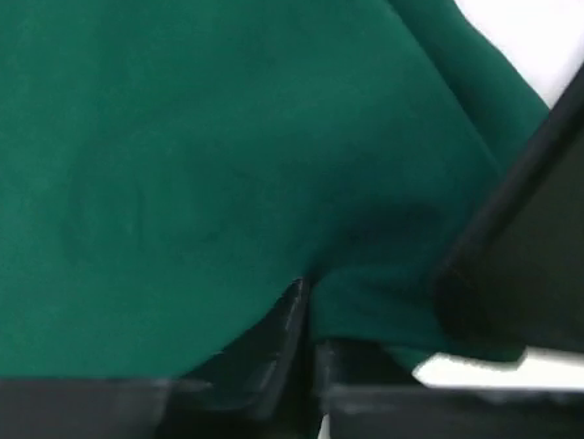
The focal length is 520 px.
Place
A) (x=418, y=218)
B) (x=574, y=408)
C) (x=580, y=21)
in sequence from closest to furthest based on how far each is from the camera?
(x=574, y=408)
(x=418, y=218)
(x=580, y=21)

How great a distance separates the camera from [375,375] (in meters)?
0.08

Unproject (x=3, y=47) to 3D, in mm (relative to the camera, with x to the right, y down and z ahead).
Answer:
(-116, -69, 218)

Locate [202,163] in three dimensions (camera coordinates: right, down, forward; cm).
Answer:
(-3.4, -2.2, 20.3)

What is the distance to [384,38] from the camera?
0.614 ft

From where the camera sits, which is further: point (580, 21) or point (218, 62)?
point (580, 21)

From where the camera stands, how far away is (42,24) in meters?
0.21

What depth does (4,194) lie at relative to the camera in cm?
22.6

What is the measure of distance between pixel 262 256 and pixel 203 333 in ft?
0.14

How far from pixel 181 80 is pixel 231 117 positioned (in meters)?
0.03

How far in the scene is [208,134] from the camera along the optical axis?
0.20 meters

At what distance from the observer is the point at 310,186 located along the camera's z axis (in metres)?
0.19

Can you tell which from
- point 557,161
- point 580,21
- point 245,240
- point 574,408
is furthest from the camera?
point 580,21

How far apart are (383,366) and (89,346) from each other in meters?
0.18

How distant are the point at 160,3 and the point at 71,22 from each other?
0.04 m

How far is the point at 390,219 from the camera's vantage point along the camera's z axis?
0.18 metres

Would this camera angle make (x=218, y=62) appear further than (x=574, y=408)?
Yes

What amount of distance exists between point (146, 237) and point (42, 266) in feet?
0.16

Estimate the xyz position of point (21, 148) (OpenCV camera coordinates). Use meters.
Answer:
(-0.111, -0.029, 0.222)

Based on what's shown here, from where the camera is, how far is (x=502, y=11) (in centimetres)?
23.3

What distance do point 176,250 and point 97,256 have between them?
0.04m

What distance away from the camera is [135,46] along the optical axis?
20.6cm

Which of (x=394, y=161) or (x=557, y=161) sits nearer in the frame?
(x=557, y=161)
